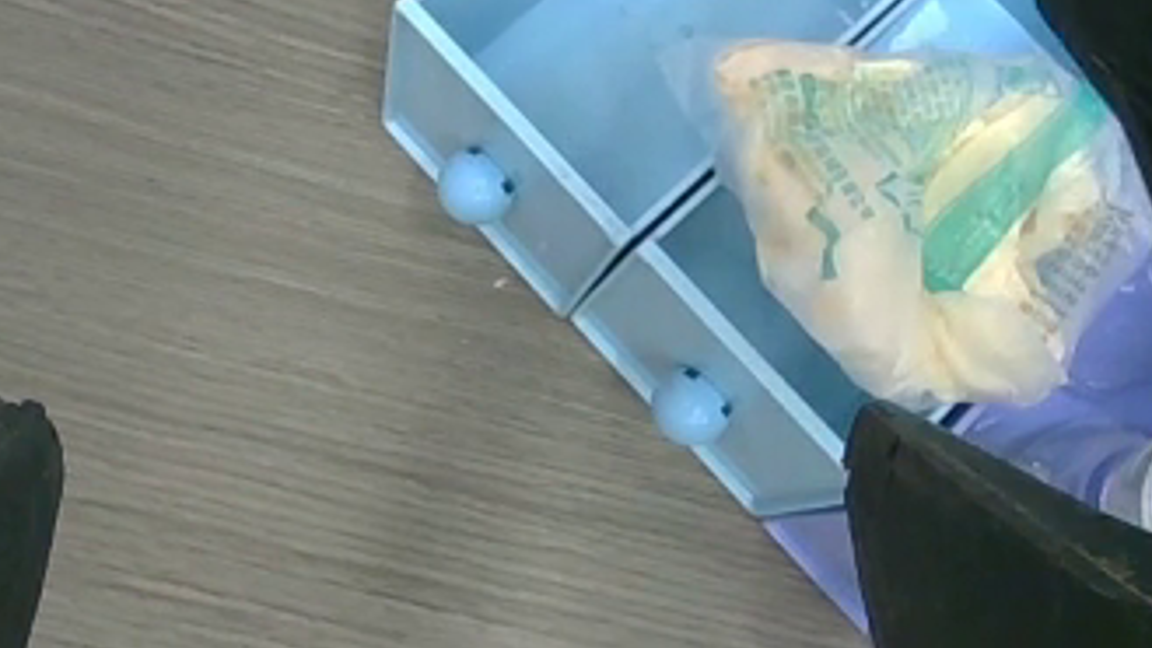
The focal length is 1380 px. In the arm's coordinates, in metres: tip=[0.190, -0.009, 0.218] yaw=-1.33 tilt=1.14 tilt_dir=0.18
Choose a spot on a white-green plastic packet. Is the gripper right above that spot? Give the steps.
White-green plastic packet: pixel (947, 208)
Where the gripper would land: (343, 551)
Gap right in the image: about 0.122 m
Gap up in the image: about 0.068 m
Image right, in the arm's axes = (cos(yaw), sin(yaw)) = (cos(-1.33), sin(-1.33)) = (0.238, -0.971)
Image up, in the arm's axes = (-sin(yaw), cos(yaw)) = (0.971, 0.238)
Move = gap right * image right + gap up * image up = 0.122 * (0.238, -0.971) + 0.068 * (0.971, 0.238) = (0.095, -0.102) m
Target = tip + move = (0.190, -0.009) + (0.095, -0.102) = (0.285, -0.111) m
Distance to move = sqrt(0.095^2 + (-0.102)^2) = 0.139 m
Lined up (within 0.02 m)? 0.139 >= 0.02, so no
